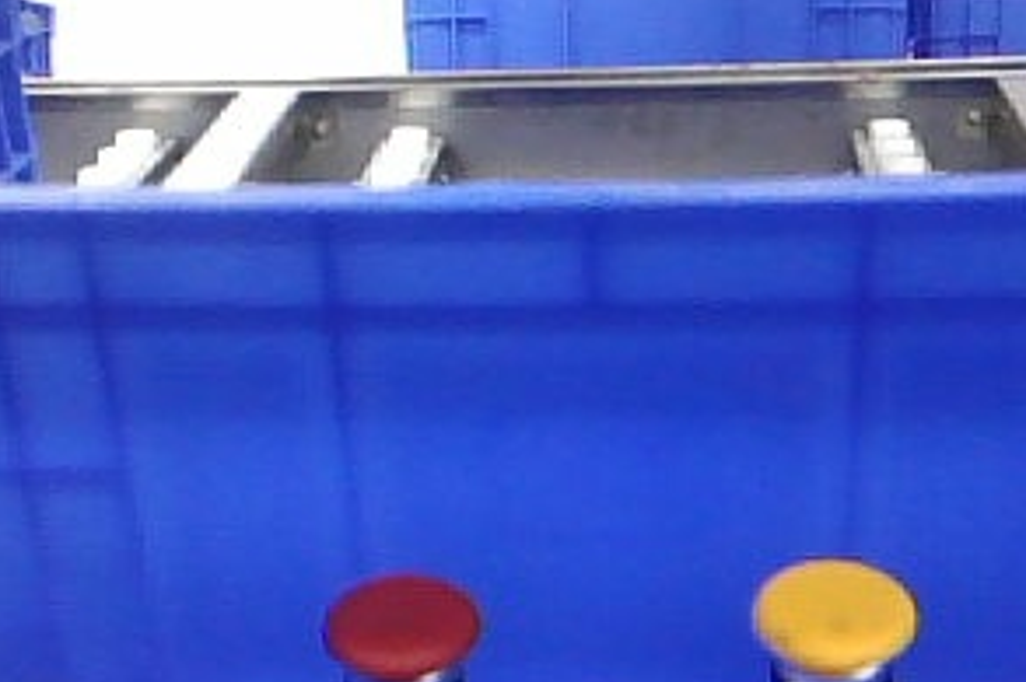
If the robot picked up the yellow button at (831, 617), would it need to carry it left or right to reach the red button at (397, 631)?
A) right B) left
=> B) left
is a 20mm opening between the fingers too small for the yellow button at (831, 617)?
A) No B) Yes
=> B) Yes
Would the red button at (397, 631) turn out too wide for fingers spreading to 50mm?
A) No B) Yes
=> A) No
